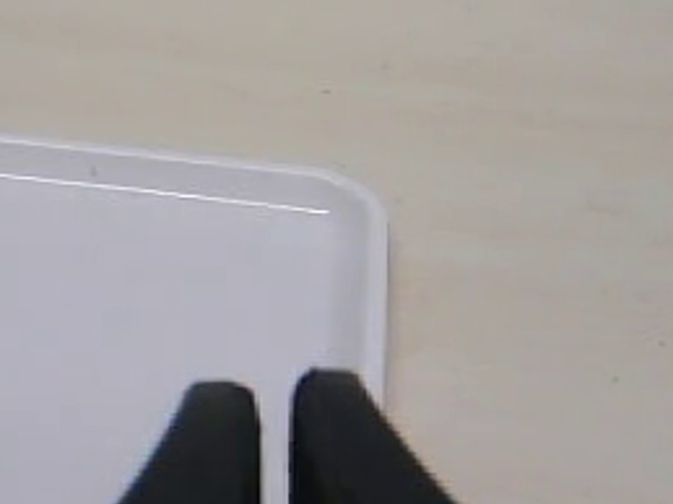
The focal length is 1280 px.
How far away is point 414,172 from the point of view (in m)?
0.528

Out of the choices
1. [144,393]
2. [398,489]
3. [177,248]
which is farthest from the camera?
[177,248]

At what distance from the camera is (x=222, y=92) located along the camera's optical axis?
0.565 meters

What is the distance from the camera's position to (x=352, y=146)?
0.539 m

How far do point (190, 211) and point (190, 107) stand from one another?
8.1cm

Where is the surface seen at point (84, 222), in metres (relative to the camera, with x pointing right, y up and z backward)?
(-0.095, 0.011, -0.476)

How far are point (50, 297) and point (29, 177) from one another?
2.88 inches

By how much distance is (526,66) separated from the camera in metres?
0.610

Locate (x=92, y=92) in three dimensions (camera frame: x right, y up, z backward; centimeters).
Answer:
(-10.8, 7.0, -55.5)

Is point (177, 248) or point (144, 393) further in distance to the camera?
point (177, 248)

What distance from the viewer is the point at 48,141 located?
1.614ft

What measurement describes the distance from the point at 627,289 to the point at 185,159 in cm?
17.1

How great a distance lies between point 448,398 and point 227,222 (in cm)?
11.5

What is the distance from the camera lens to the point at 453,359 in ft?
1.434

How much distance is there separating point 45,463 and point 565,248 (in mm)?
217

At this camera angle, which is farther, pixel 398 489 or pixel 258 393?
pixel 258 393

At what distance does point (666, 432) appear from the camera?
421 mm

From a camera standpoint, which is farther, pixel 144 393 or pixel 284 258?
pixel 284 258

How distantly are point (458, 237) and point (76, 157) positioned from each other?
151 millimetres

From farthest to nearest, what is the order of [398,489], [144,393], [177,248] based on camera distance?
1. [177,248]
2. [144,393]
3. [398,489]

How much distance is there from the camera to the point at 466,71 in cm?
60.0

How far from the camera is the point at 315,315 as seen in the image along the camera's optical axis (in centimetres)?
44.6

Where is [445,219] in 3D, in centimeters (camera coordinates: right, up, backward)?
(4.2, 1.3, -50.3)
